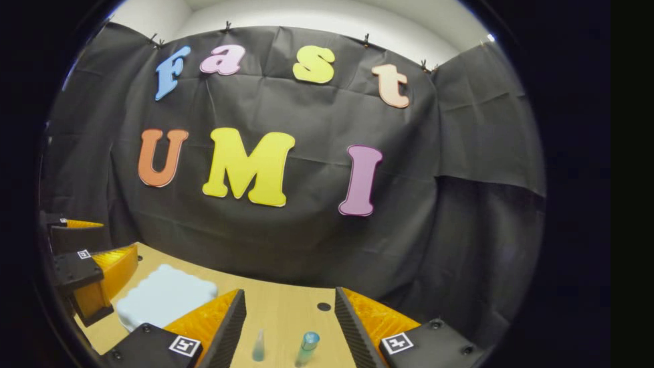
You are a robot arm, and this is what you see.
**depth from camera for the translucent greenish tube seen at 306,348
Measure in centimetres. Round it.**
Approximately 32 centimetres.

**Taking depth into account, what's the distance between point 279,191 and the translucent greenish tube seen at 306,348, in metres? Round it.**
Looks like 0.66 metres.

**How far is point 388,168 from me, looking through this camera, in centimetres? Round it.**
94 centimetres or so.

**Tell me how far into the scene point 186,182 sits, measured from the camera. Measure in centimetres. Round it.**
Depth: 78 centimetres.

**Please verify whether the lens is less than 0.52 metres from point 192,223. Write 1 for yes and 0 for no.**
0

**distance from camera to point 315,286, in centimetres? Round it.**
The camera is 87 centimetres from point 315,286.

